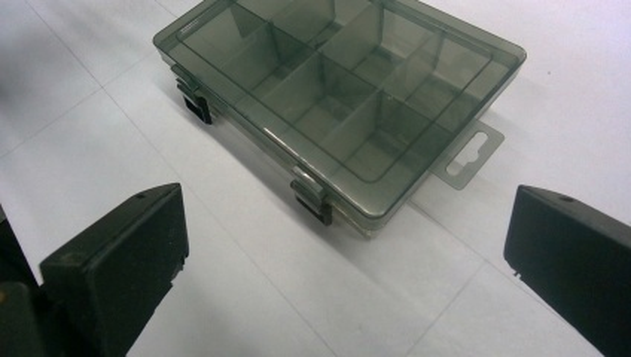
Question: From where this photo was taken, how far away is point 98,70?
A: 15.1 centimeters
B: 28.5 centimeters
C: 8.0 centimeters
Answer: B

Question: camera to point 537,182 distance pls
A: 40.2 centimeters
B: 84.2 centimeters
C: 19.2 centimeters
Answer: C

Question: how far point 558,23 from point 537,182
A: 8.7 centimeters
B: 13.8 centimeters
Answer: B

